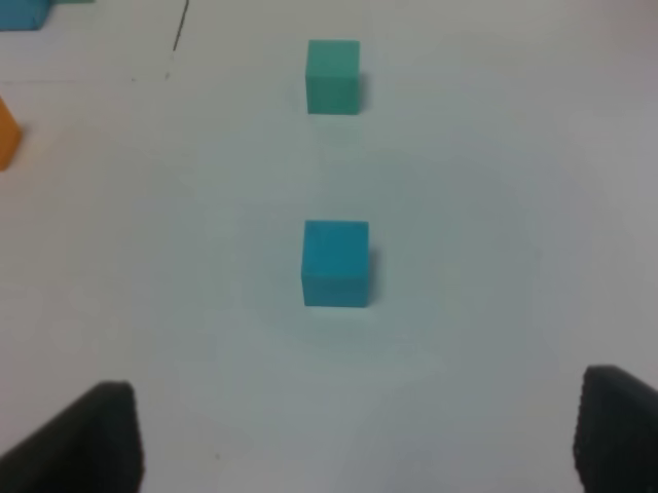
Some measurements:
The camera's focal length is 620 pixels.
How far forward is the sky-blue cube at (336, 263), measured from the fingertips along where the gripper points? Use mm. 243 mm
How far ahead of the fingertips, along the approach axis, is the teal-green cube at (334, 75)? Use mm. 389 mm
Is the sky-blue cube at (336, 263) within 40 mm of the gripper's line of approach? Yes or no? no
